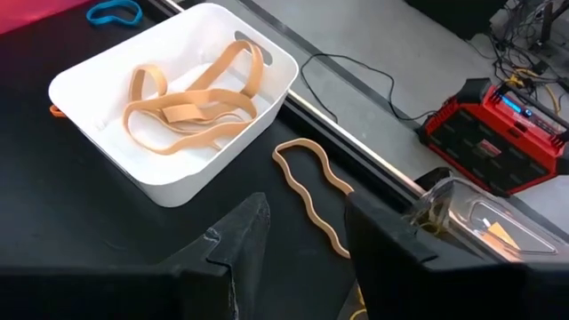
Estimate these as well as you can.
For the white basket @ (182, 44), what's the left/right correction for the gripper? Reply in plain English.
The sideways correction needed to align the end effector with the white basket @ (182, 44) is 120 mm to the left.
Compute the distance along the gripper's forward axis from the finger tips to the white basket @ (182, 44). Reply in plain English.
To be level with the white basket @ (182, 44), the gripper must still advance 241 mm.
